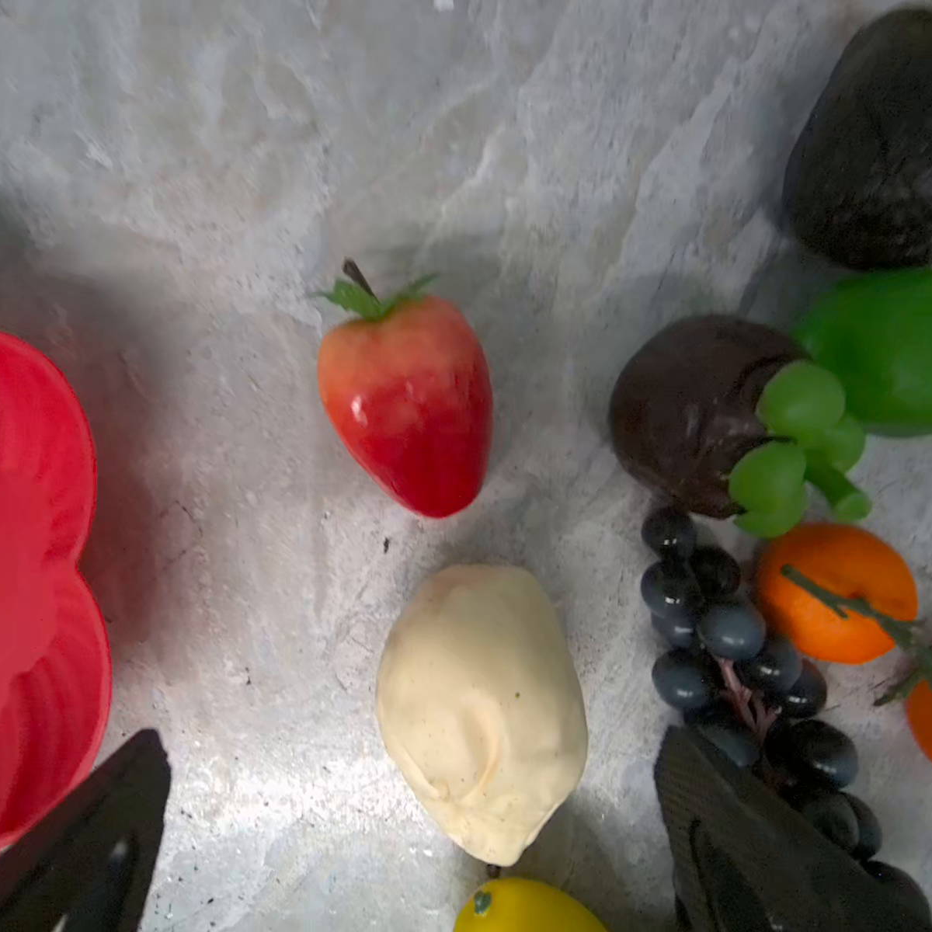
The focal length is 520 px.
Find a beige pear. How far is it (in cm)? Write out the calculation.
Pixel: (481, 708)
Edges: (383, 744), (579, 686)
Apparent size = √((579 - 383)² + (744 - 686)²) = 204 px
True size ≈ 6.1 cm
Distance from the camera = focal length · true size / apparent size = 520 · 6.1 / 204 = 15.5 cm
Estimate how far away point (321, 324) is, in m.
0.22
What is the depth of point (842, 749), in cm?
15.9
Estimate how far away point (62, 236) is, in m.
0.23
